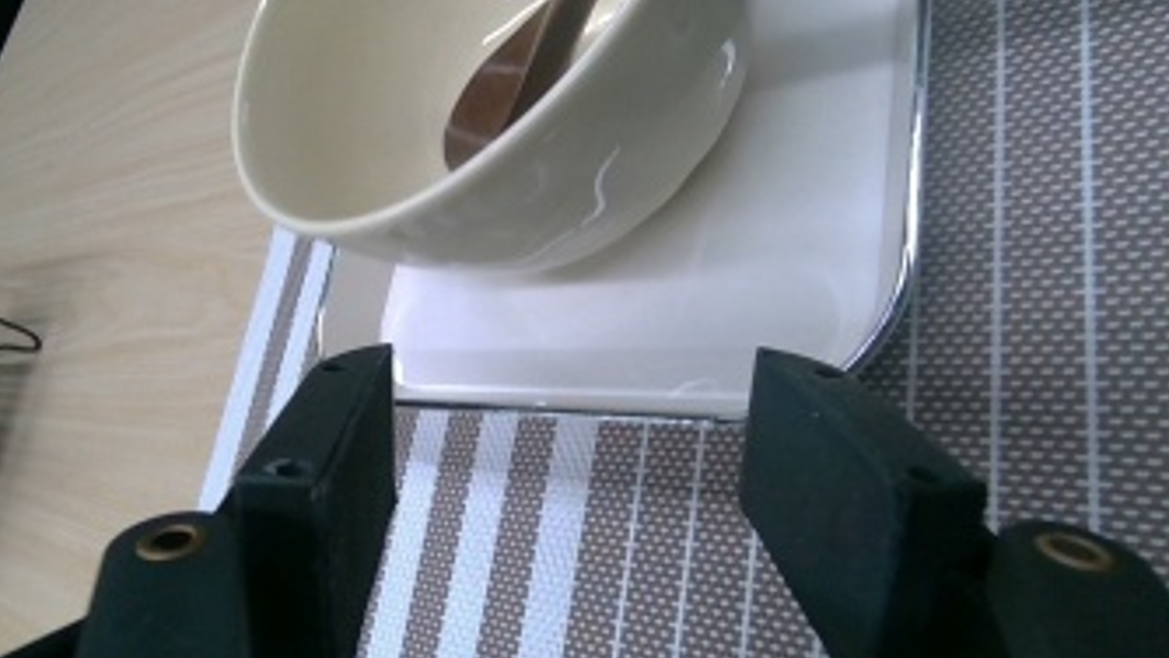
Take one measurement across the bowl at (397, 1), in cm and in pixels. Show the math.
Actual size ≈ 11.3 cm
Edge pixels: (236, 98), (736, 98)
Size in the image = 736 - 236 = 500 px
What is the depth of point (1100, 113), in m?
0.13
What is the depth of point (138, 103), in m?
0.41
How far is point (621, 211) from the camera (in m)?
0.15
